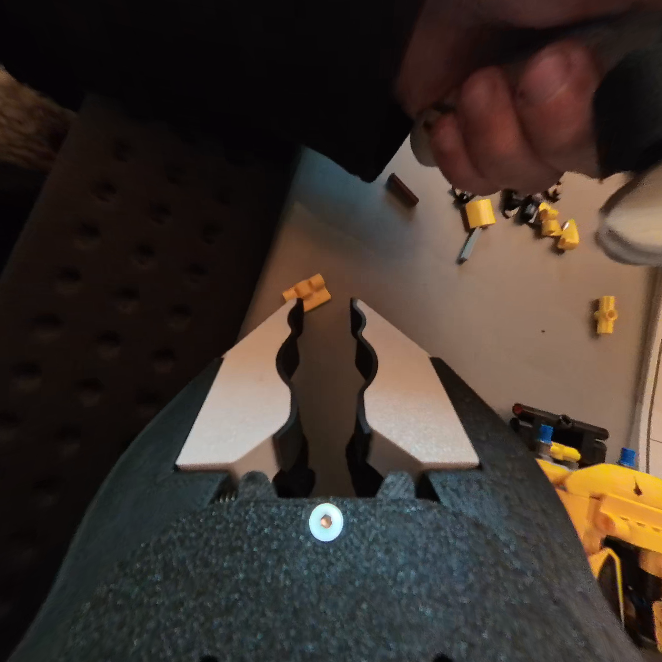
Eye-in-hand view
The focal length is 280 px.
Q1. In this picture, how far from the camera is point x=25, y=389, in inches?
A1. 4.6 inches

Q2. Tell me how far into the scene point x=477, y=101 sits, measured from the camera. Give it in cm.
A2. 9.5 centimetres

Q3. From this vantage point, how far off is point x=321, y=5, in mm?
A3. 80 millimetres

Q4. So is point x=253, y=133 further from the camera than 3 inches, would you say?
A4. yes

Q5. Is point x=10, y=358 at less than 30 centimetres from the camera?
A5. yes

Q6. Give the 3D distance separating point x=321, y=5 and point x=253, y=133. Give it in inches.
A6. 3.1 inches

